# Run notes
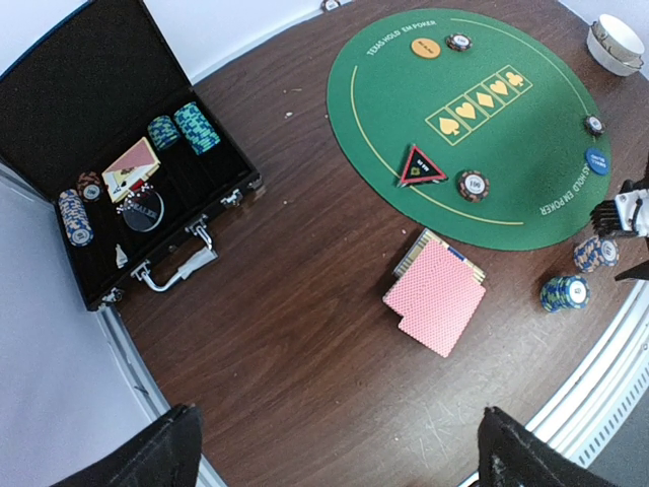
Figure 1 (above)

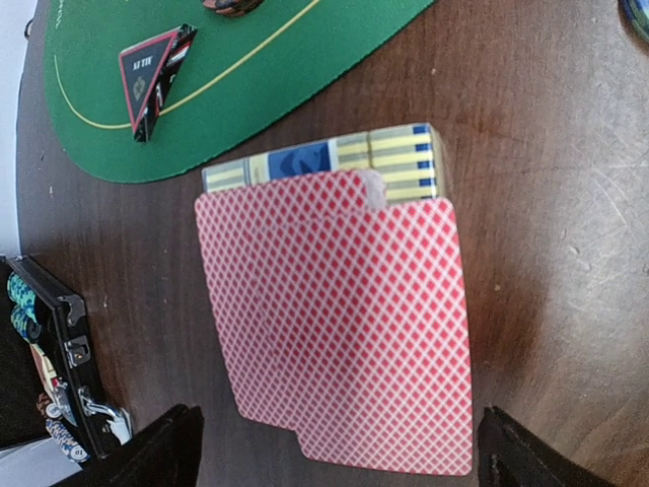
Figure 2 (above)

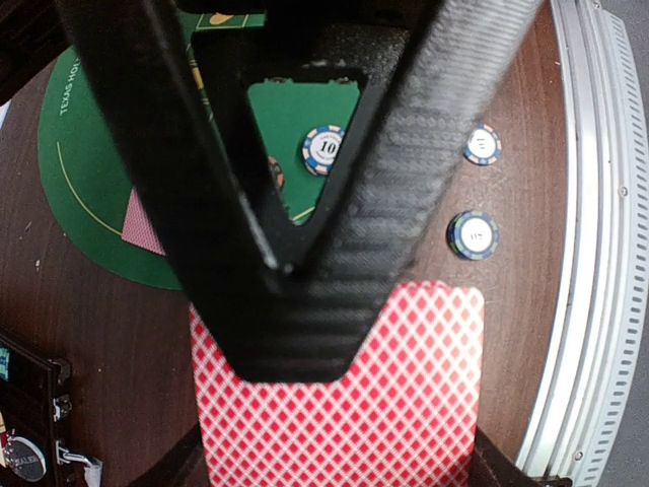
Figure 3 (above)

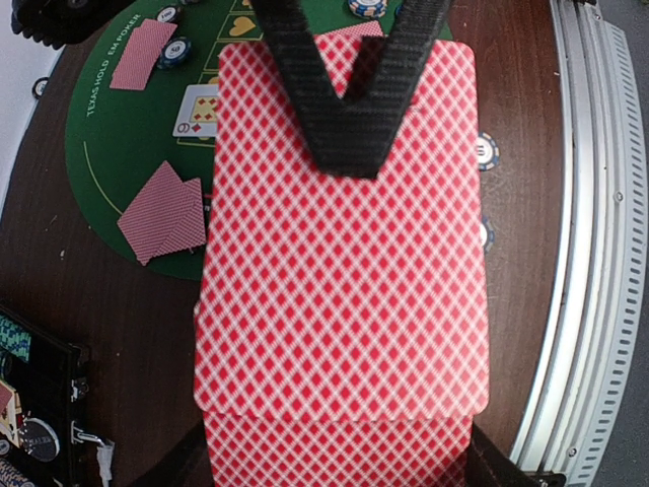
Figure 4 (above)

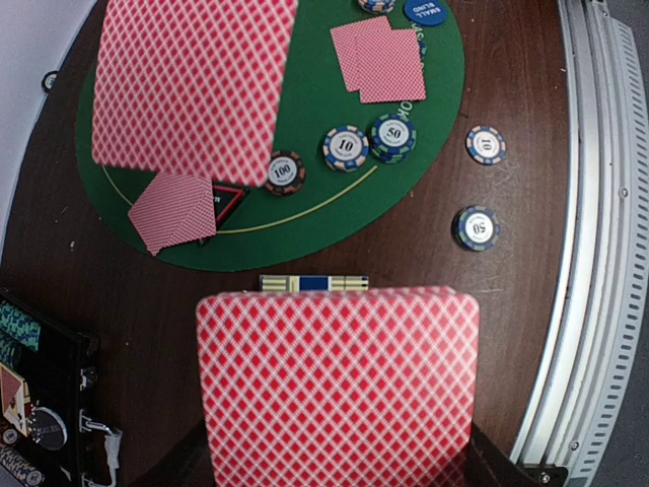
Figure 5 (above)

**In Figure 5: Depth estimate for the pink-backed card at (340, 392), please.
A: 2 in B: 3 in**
B: 3 in

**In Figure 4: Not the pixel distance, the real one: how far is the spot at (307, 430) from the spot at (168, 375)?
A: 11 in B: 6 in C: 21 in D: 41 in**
A: 11 in

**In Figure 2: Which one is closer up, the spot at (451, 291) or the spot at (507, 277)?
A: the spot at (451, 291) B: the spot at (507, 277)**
A: the spot at (451, 291)

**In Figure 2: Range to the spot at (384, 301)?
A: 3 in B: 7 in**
A: 3 in

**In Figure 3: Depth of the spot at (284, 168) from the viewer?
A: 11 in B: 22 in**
A: 11 in

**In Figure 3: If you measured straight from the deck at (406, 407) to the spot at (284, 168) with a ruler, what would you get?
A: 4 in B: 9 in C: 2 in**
B: 9 in

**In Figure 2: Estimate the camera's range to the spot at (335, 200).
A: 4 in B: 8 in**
A: 4 in

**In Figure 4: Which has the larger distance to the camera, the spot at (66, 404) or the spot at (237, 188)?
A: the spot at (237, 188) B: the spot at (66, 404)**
B: the spot at (66, 404)

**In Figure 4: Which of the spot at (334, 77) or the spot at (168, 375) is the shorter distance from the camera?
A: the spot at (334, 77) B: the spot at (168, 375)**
A: the spot at (334, 77)

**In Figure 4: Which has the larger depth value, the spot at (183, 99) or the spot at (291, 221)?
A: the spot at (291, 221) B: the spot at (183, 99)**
B: the spot at (183, 99)

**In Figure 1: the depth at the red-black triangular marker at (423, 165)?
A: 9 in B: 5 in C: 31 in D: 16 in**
D: 16 in

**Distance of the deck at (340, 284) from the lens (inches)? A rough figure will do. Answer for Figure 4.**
3 in

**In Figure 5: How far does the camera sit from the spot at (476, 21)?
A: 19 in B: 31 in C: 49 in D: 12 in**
D: 12 in

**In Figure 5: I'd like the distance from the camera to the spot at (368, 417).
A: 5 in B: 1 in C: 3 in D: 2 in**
C: 3 in

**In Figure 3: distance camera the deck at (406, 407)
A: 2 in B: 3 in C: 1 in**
B: 3 in

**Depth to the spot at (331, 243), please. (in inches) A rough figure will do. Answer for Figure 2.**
4 in

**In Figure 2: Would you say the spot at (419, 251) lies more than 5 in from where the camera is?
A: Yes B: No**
B: No

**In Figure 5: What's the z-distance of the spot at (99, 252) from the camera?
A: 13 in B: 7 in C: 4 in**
A: 13 in

